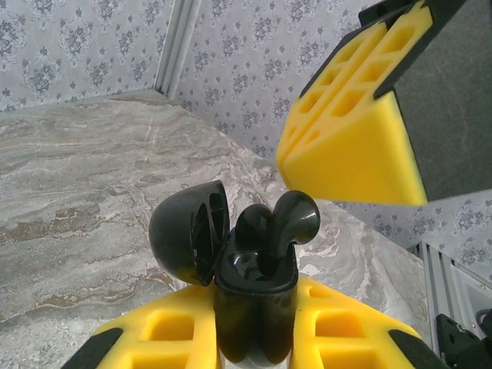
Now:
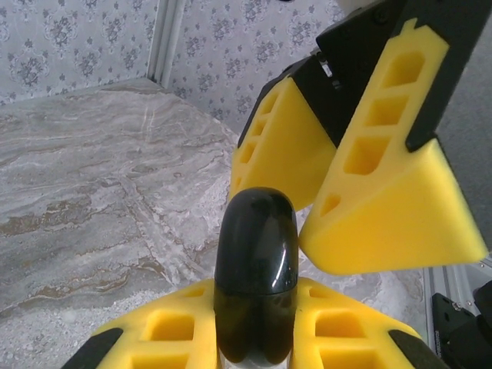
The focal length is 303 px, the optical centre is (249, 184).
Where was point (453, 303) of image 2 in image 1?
[458, 324]
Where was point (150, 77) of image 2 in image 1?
[157, 89]
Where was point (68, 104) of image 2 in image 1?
[77, 111]
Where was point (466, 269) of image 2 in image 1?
[468, 290]
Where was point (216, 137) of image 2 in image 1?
[222, 150]
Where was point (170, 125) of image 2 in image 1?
[177, 137]
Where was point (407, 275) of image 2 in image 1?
[411, 295]
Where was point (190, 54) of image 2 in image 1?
[198, 68]
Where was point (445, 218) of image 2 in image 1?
moved
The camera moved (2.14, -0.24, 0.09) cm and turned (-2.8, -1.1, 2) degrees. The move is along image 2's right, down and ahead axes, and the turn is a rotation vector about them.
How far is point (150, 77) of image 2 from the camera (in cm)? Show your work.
Match in image 1: (157, 89)
Lens distortion: small
Corrected for the turn = (157, 89) rotated by (2.8, 1.1, -2) degrees = (158, 76)
Parallax in x = 158 - 150 = 8 px, too small to triangulate
Depth ~ 77.2 cm
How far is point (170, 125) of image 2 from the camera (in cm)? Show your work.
Match in image 1: (177, 137)
Lens distortion: small
Corrected for the turn = (177, 137) rotated by (2.8, 1.1, -2) degrees = (181, 124)
Parallax in x = 181 - 170 = 11 px
Pixels from centre = 181 - 249 = -68 px
Depth = (focal length * move right - pixels from centre * move ahead) / parallax = (303 * 2.14 - (-68) * 0.09) / 11 = (648.42 - (-6.12)) / 11 = 654.54 / 11 = 59.5 cm
